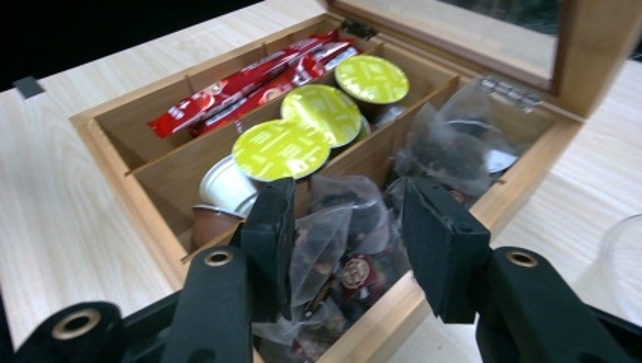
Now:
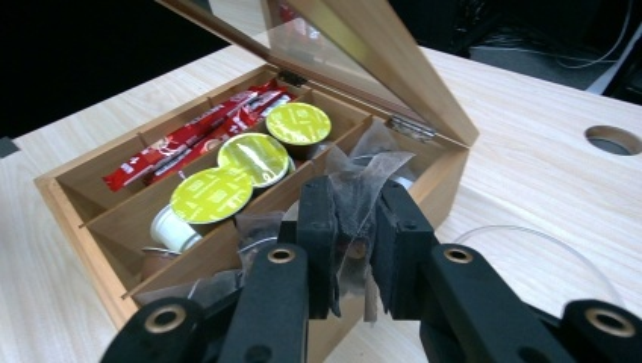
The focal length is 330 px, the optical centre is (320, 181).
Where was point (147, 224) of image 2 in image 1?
[197, 179]
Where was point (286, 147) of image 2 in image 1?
[359, 105]
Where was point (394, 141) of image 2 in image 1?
[489, 107]
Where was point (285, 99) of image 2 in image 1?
[351, 52]
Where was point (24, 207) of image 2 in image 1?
[52, 153]
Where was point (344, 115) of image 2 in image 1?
[420, 76]
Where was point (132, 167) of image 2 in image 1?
[182, 112]
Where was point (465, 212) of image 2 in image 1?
[547, 198]
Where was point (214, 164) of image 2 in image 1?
[277, 116]
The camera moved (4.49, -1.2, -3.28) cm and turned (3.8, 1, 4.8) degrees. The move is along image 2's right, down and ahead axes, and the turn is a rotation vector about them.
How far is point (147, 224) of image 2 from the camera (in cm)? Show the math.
In image 1: (197, 179)
Lens distortion: small
With the camera's turn undone = (197, 179) rotated by (-3.8, -1, -4.8) degrees = (191, 212)
Parallax in x = 191 − 147 = 44 px
Pixels from centre = 191 − 320 = -129 px
Depth = (focal length × move right − pixels from centre × move ahead) / parallax = (330 × 4.49 − (-129) × (-3.28)) / 44 = (1481.7 − 423.12) / 44 = 1058.58 / 44 = 24.1 cm
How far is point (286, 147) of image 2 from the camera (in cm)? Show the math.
In image 1: (359, 105)
Lens distortion: small
With the camera's turn undone = (359, 105) rotated by (-3.8, -1, -4.8) degrees = (347, 125)
Parallax in x = 347 − 286 = 61 px
Pixels from centre = 347 − 320 = 27 px
Depth = (focal length × move right − pixels from centre × move ahead) / parallax = (330 × 4.49 − 27 × (-3.28)) / 61 = (1481.7 − (-88.56)) / 61 = 1570.26 / 61 = 25.7 cm
